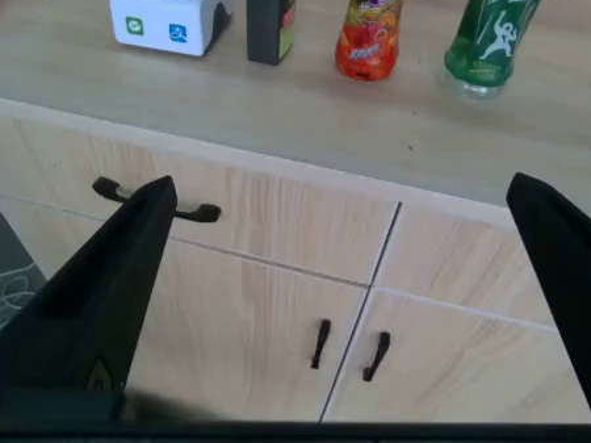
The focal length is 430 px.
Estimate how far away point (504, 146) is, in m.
0.415
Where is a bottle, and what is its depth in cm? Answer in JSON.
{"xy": [369, 40], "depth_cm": 41.7}
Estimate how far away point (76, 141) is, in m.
0.391
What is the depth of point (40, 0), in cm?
50.1
